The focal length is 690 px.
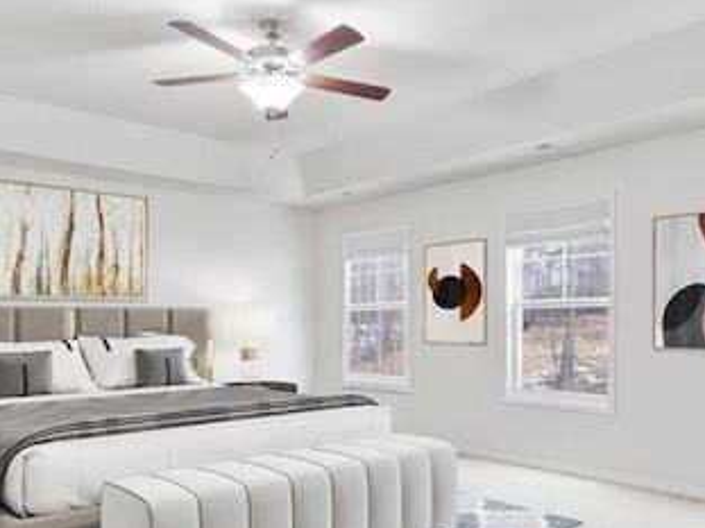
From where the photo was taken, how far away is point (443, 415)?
5997 mm

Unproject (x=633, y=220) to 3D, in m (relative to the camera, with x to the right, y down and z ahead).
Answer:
(1.95, -0.29, 4.79)

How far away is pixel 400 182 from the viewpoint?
19.6 feet

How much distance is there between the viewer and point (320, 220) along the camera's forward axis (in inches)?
291

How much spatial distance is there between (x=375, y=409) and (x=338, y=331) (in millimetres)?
3046

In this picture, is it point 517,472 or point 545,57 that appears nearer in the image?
point 545,57

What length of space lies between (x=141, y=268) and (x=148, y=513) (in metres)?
3.88

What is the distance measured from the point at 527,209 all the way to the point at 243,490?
3.63 metres

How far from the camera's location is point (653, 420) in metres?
4.58

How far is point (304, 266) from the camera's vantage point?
24.0ft

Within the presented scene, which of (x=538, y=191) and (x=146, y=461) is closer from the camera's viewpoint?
(x=146, y=461)

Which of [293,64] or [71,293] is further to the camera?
[71,293]

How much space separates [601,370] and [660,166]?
1.50 meters

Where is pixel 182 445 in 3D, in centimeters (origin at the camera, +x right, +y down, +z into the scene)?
(-79, 85, 315)

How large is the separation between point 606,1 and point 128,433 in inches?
119

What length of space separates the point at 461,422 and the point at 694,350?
2.08 meters

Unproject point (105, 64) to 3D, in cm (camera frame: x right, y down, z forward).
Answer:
(-146, -117, 420)

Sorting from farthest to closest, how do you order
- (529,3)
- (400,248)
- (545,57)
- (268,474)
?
1. (400,248)
2. (545,57)
3. (529,3)
4. (268,474)

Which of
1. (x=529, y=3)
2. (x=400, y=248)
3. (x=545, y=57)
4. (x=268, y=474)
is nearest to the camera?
(x=268, y=474)

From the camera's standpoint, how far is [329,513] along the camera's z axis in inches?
112

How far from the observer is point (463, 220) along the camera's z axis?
5913mm

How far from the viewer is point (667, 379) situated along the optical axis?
4.54m

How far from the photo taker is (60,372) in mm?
4633
